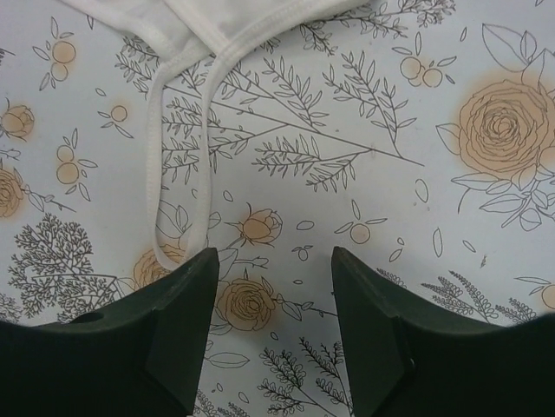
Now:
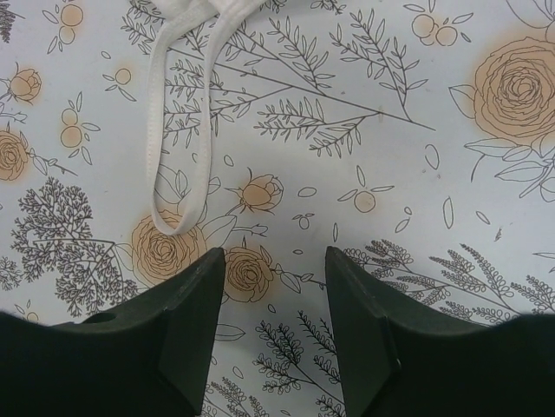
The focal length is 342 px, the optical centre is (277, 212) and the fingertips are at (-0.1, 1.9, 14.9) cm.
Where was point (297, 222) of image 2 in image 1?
[297, 254]
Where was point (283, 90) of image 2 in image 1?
[279, 128]
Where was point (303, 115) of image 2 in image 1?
[299, 152]
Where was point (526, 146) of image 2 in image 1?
[507, 180]
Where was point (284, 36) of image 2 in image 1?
[278, 75]
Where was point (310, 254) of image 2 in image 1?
[310, 284]
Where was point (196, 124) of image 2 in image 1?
[195, 161]
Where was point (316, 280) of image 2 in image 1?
[316, 308]
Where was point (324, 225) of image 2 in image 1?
[322, 256]
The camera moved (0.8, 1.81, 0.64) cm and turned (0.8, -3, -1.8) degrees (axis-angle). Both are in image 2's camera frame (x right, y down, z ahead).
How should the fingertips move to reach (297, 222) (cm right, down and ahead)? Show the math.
Match in image 1: (297, 254)
Lens distortion: small
Corrected for the turn = (297, 254) rotated by (-0.8, 3, 1.8) degrees = (314, 260)
Parallax in y = 260 - 222 = 38 px
Pixels from centre = 260 - 212 = 48 px
Depth = (focal length × move down - pixels from centre × move ahead) / parallax = (342 × 1.81 - 48 × 0.64) / 38 = (619.02 - 30.72) / 38 = 588.3 / 38 = 15.5 cm
Right of the camera = (x - centre x) × depth / focal length = (297 - 277) × 15.5 / 342 = 0.9 cm
Down from the camera = (y - centre y) × depth / focal length = (222 - 212) × 15.5 / 342 = 0.5 cm
Offset = (right, down, depth) - fingertips = (0.9, 0.5, 15.5) - (-0.1, 1.9, 14.9) = (1.0, -1.4, 0.6) cm
Would the fingertips close on that exact spot? maybe
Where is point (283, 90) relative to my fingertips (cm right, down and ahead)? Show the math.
Match in image 1: (279, 128)
Lens distortion: small
Corrected for the turn = (279, 128) rotated by (-0.8, 3, 1.8) degrees = (299, 133)
Parallax in y = 133 - 90 = 43 px
Pixels from centre = 133 - 212 = -79 px
Depth = (focal length × move down - pixels from centre × move ahead) / parallax = (342 × 1.81 - (-79) × 0.64) / 43 = (619.02 - (-50.56)) / 43 = 669.58 / 43 = 15.6 cm
Right of the camera = (x - centre x) × depth / focal length = (283 - 277) × 15.6 / 342 = 0.3 cm
Down from the camera = (y - centre y) × depth / focal length = (90 - 212) × 15.6 / 342 = -5.6 cm
Offset = (right, down, depth) - fingertips = (0.3, -5.6, 15.6) - (-0.1, 1.9, 14.9) = (0.4, -7.5, 0.7) cm
Would the fingertips close on that exact spot? no
